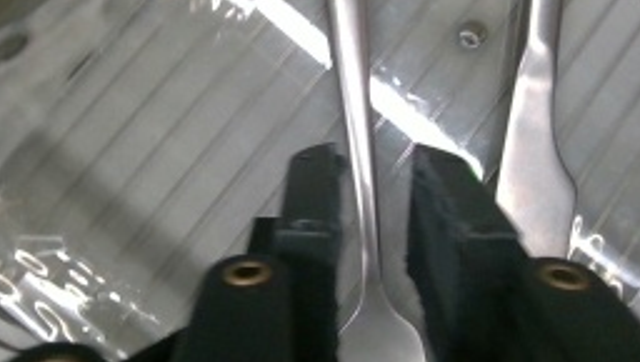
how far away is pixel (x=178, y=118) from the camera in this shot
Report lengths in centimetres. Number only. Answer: 14
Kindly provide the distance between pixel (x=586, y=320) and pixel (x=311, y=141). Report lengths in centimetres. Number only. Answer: 9
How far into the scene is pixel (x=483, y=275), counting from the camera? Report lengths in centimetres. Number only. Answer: 8
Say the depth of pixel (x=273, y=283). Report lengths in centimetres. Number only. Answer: 7
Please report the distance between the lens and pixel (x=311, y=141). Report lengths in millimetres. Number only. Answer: 140
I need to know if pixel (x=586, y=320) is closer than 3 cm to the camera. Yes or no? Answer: No
